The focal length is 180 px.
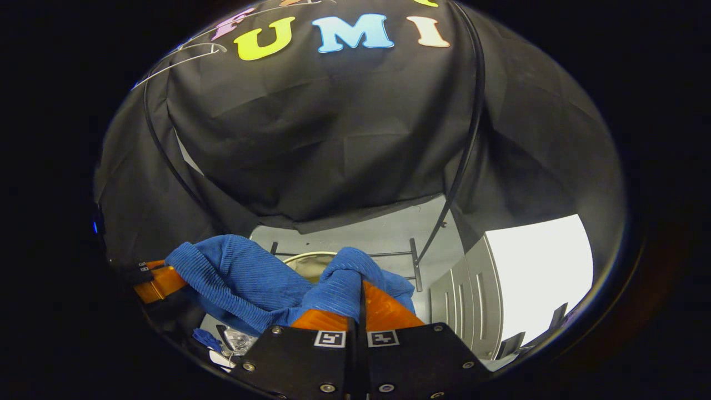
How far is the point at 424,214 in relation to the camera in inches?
43.50

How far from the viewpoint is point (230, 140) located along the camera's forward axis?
0.653 metres

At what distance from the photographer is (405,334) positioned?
0.061 metres

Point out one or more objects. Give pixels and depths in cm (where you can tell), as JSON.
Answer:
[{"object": "grey cabinet", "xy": [472, 289], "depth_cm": 34.3}, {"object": "garment", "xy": [239, 278]}, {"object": "bare white hanger", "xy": [191, 53]}, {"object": "hamper", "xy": [311, 256], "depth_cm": 45.4}]

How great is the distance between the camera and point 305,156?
80.7 cm

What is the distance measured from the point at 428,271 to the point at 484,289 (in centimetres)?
61.3

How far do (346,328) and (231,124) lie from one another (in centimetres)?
92.7

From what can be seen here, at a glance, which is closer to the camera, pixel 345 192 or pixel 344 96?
pixel 344 96

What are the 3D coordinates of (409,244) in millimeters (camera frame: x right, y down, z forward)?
(306, 268, 983)

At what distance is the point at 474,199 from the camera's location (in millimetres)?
1016

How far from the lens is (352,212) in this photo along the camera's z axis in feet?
3.690

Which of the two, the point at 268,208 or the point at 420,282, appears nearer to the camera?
the point at 420,282

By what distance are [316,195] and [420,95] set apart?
32.20 inches

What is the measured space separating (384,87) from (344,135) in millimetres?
323

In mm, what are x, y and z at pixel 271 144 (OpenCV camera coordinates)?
(-401, -320, 727)

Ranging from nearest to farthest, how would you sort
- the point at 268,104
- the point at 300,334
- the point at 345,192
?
the point at 300,334
the point at 268,104
the point at 345,192

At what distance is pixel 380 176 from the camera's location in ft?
3.154

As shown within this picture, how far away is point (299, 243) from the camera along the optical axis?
41.82 inches
